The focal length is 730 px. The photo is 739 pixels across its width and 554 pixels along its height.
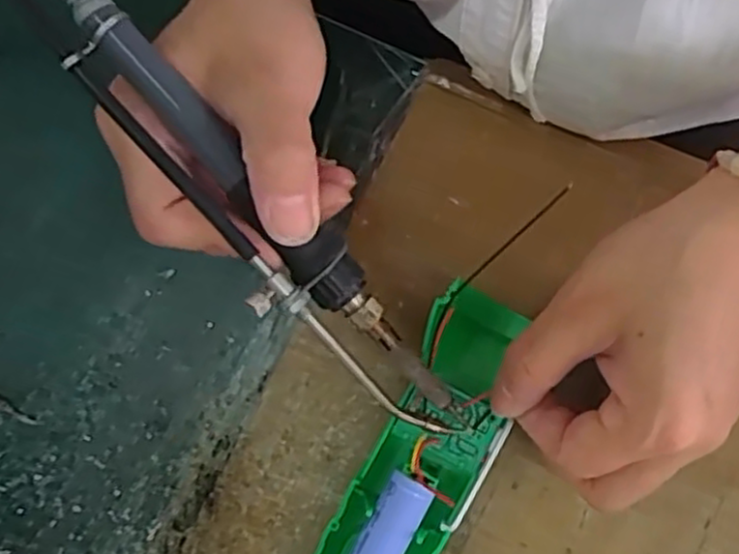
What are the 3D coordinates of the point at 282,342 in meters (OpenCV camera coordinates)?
(-0.034, 0.027, 0.313)

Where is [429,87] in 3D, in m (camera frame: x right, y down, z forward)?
(0.028, -0.084, 0.321)

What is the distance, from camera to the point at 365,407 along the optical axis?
299mm

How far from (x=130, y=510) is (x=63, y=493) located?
0.089 feet

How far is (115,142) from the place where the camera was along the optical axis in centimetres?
24.8

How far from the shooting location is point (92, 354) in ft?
1.056

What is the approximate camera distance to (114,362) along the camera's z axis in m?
0.322

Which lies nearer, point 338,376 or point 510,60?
point 510,60

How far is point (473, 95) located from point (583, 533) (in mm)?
190

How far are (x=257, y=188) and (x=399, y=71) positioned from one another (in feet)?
0.405

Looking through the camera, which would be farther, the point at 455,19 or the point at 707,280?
the point at 455,19

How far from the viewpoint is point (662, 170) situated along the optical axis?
303 millimetres

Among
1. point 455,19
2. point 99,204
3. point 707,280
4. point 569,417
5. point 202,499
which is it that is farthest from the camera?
point 99,204

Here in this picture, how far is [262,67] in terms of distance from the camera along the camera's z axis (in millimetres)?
241

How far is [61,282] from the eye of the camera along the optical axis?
1.078 feet

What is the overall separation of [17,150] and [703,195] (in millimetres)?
284

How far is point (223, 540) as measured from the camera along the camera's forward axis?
0.295 meters

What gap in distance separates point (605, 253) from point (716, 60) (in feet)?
0.256

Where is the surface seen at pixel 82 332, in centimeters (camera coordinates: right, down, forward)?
(-11.7, 2.3, 32.4)

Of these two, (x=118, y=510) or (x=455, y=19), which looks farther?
(x=118, y=510)

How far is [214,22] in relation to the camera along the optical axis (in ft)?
0.842

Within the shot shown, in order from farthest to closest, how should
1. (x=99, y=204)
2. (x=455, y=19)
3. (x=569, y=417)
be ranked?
(x=99, y=204), (x=455, y=19), (x=569, y=417)

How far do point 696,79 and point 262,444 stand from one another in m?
0.217
